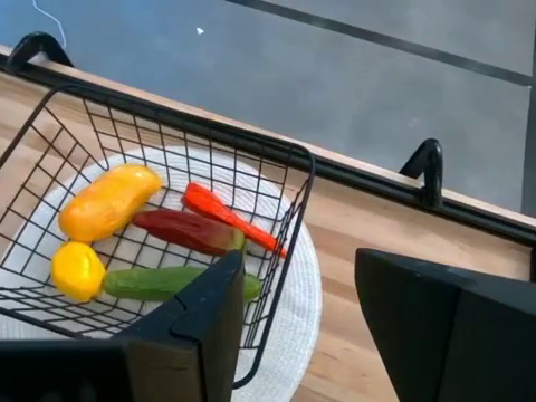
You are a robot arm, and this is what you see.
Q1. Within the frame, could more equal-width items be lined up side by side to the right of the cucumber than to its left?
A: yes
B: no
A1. A: yes

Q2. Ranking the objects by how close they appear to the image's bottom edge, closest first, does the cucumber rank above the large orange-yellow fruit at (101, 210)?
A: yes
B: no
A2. A: yes

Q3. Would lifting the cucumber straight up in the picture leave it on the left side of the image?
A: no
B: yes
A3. B: yes

